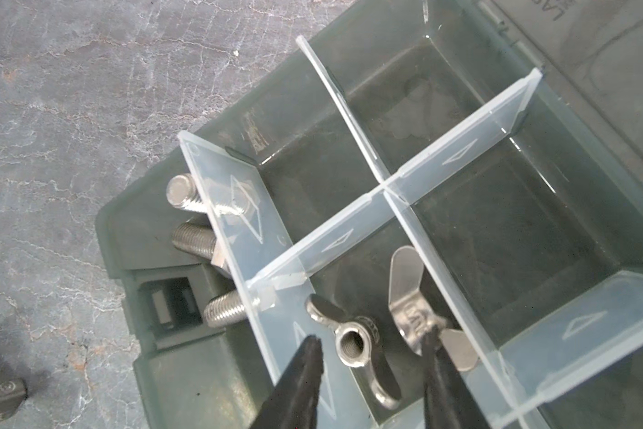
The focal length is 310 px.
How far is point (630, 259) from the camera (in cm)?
12.6
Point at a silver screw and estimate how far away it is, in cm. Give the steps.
Position in the image: (181, 193)
Endpoints: (175, 176), (189, 210)
Size in pixels = sqrt((189 - 175)**2 + (210 - 176)**2) = 37 px
Actual size ~ 1.6 cm
Depth = focal length * actual size / size in pixels = 310 * 1.6 / 37 = 13.4 cm
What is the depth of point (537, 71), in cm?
10.6
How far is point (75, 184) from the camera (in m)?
0.234
